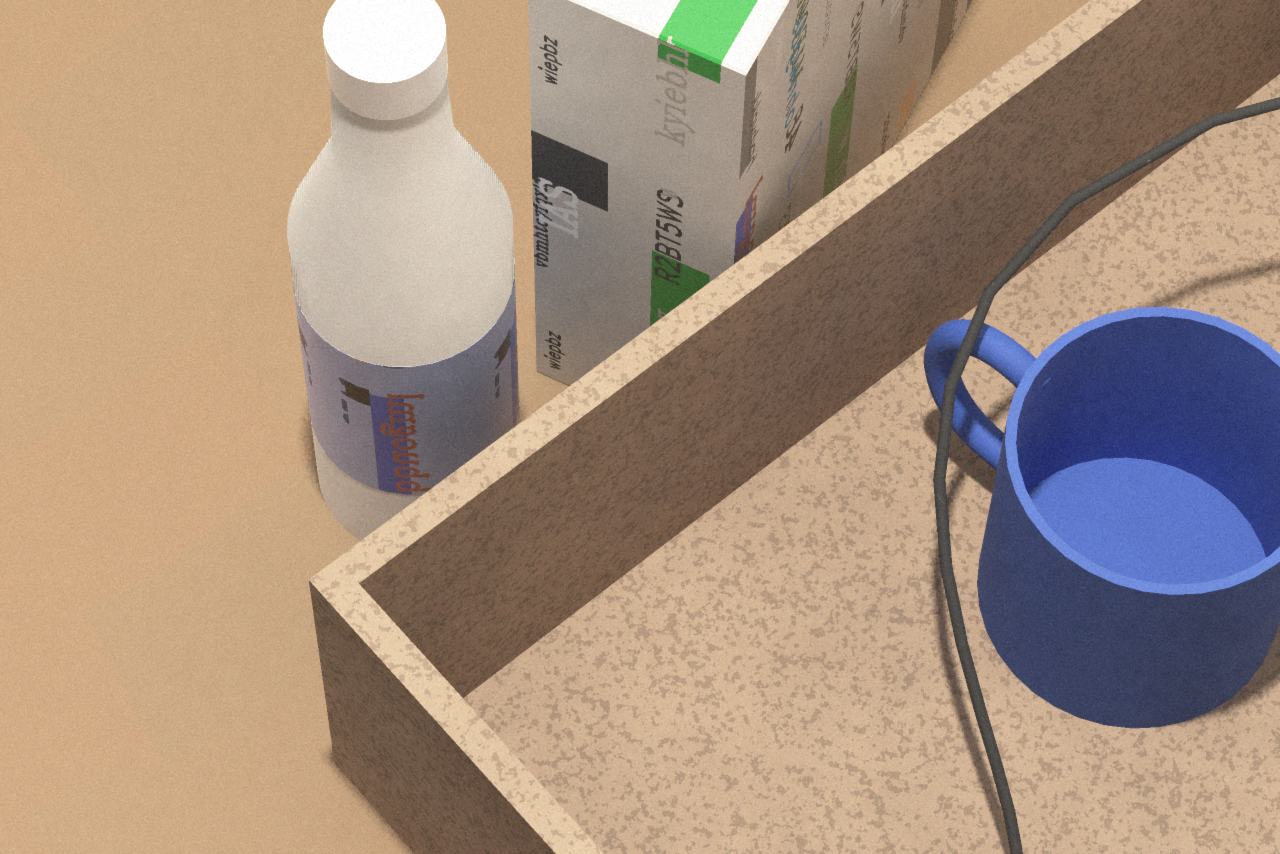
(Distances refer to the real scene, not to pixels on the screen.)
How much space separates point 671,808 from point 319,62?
274 mm

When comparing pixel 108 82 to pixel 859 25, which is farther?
pixel 108 82

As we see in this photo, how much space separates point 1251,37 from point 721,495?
0.213m

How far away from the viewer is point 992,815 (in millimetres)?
1132

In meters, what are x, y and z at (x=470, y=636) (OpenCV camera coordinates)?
(-0.047, 0.058, 1.116)

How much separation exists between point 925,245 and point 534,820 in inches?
9.10

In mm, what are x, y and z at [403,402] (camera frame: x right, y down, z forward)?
(-64, -7, 1088)

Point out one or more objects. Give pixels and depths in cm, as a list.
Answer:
- mug (1135, 497): 117.5 cm

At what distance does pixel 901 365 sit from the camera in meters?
1.200

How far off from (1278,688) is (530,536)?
22.6 centimetres

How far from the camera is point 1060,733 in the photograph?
1.144 metres

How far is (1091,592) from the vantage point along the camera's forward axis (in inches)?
42.48

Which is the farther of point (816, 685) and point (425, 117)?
point (816, 685)

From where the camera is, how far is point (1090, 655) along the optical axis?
1.110 meters

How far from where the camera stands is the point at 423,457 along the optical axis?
111.7 centimetres

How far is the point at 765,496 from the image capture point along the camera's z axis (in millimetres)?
1179

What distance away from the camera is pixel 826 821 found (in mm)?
1131

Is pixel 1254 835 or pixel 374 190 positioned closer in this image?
pixel 374 190
